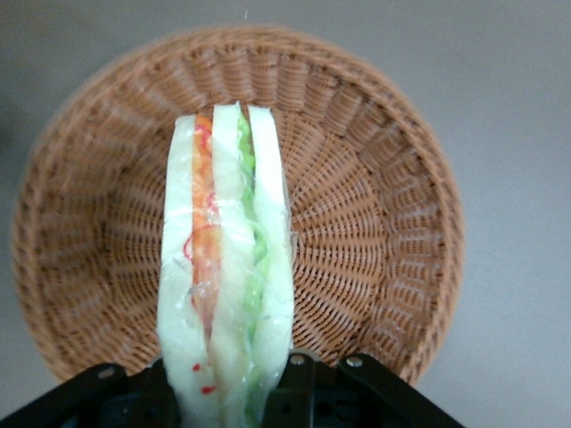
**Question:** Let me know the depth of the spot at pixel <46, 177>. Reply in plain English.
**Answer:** From where the picture was taken, the spot at pixel <46, 177> is about 21.4 centimetres away.

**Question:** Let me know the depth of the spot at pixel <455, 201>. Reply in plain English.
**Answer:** From the viewpoint of this photo, the spot at pixel <455, 201> is 23.4 centimetres away.

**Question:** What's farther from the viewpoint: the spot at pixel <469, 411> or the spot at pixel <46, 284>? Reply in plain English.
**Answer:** Of the spot at pixel <469, 411> and the spot at pixel <46, 284>, the more remote from the camera is the spot at pixel <469, 411>.

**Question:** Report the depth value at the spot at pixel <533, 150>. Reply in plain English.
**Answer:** The z-distance from the camera to the spot at pixel <533, 150> is 29.9 centimetres.

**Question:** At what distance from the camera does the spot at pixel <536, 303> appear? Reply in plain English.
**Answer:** The scene depth at the spot at pixel <536, 303> is 30.7 centimetres.

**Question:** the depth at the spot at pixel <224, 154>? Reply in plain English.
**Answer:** In this image, the depth of the spot at pixel <224, 154> is roughly 11.6 centimetres.

